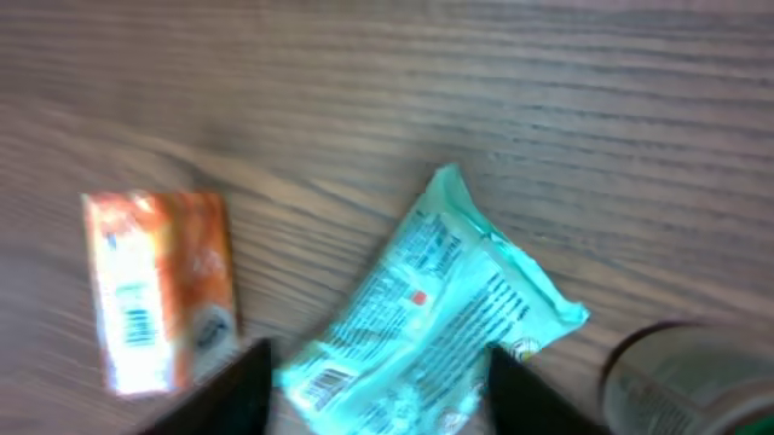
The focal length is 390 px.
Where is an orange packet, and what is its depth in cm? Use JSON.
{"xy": [160, 255], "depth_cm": 14.2}
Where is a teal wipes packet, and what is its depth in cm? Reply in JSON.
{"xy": [455, 296], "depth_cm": 14.8}
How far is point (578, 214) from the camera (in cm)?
16.5
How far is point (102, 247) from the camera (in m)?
0.137
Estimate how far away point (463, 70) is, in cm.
16.8
